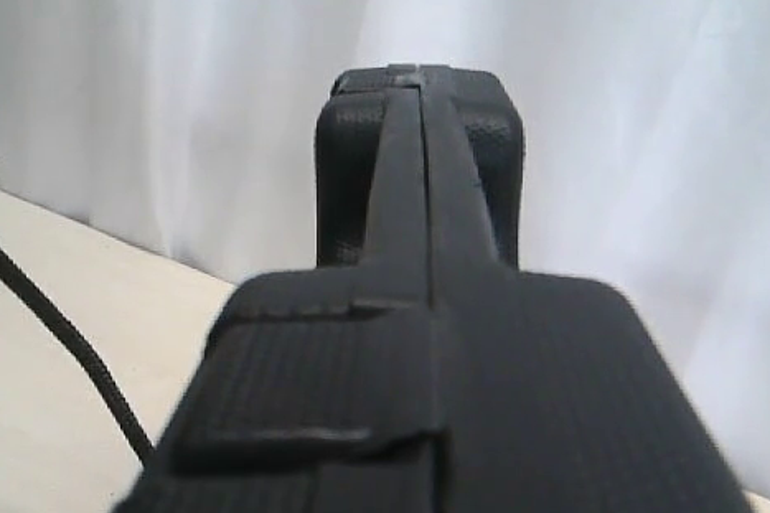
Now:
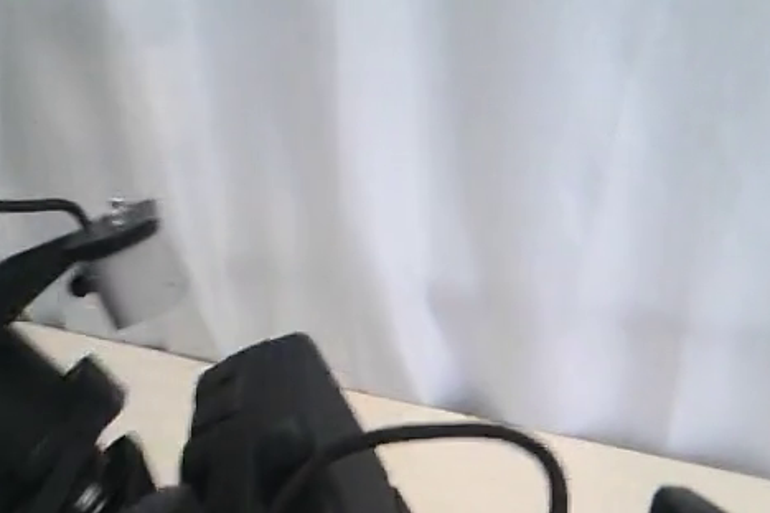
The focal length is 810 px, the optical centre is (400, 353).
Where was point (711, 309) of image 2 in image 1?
[750, 278]
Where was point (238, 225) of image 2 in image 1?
[220, 88]
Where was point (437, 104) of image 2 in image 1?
out of view
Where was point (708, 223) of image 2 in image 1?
out of view
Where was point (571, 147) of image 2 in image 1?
[639, 51]
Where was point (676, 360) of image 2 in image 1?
[693, 337]
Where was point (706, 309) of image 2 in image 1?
[744, 277]
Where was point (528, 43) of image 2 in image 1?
out of view
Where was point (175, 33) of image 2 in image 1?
out of view
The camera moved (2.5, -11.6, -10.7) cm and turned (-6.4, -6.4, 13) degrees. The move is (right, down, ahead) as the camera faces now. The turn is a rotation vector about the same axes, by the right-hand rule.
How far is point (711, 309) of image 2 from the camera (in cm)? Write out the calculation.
In image 1: (750, 278)
Lens distortion: small
Without the rotation = (750, 278) rotated by (6.4, 6.4, -13) degrees = (833, 85)
Disparity in y = 85 - 309 = -224 px
Pixels from centre = 85 - 353 = -268 px
Depth = (focal length × move down - pixels from centre × move ahead) / disparity = (810 × (-11.6) - (-268) × (-10.7)) / (-224) = (-9396 - 2867.6) / (-224) = -12263.6 / (-224) = 54.7 cm
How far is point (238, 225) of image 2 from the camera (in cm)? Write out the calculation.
In image 1: (220, 88)
Lens distortion: small
Without the rotation = (220, 88) rotated by (6.4, 6.4, -13) degrees = (241, 31)
Disparity in y = 31 - 225 = -194 px
Pixels from centre = 31 - 353 = -322 px
Depth = (focal length × move down - pixels from centre × move ahead) / disparity = (810 × (-11.6) - (-322) × (-10.7)) / (-194) = (-9396 - 3445.4) / (-194) = -12841.4 / (-194) = 66.2 cm
